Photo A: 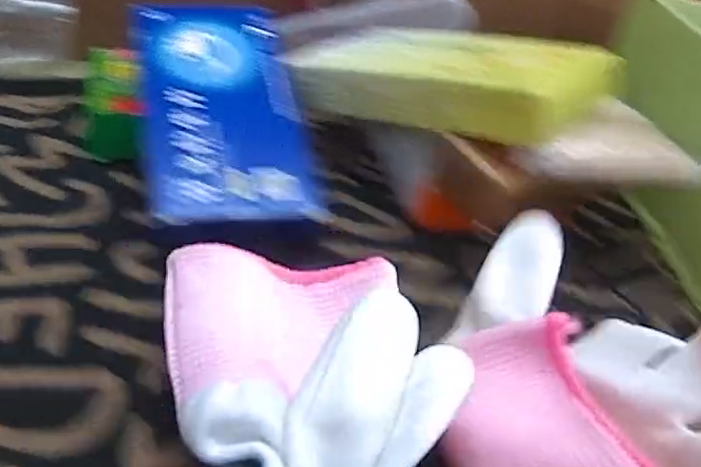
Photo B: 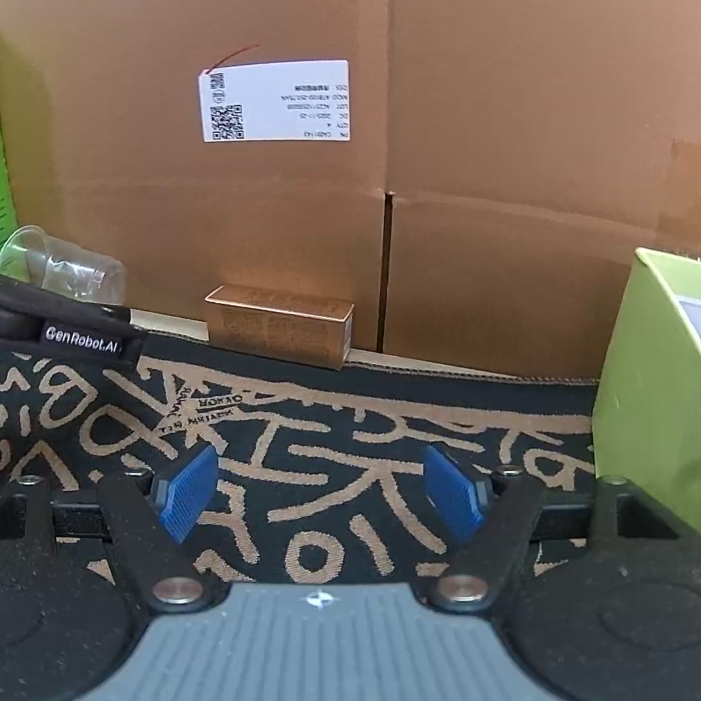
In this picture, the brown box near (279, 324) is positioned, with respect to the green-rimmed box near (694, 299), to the left.
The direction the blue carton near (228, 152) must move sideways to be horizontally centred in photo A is right.
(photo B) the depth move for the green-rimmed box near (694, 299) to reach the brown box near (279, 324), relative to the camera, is farther
